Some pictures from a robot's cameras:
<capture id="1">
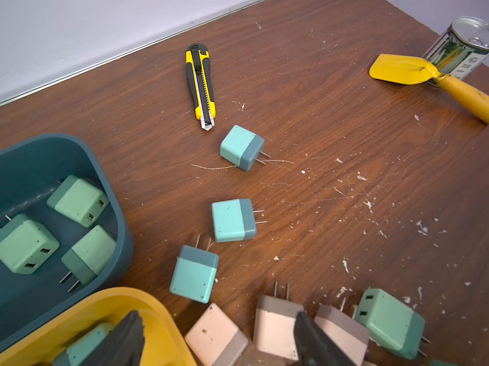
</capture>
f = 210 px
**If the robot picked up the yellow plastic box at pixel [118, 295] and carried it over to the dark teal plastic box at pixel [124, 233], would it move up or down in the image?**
Up

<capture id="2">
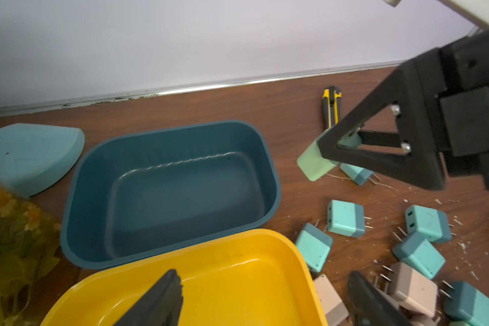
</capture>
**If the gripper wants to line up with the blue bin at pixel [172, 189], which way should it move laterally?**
Left

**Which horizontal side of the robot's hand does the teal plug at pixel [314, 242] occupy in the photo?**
Right

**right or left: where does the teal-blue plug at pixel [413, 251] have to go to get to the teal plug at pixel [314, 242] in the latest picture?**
Left

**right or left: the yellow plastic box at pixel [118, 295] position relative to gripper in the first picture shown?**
Left

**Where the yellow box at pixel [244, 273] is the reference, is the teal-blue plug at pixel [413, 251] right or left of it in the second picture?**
Right

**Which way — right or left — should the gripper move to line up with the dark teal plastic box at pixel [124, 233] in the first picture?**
Left

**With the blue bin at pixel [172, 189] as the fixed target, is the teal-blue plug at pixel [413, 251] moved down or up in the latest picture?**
Up

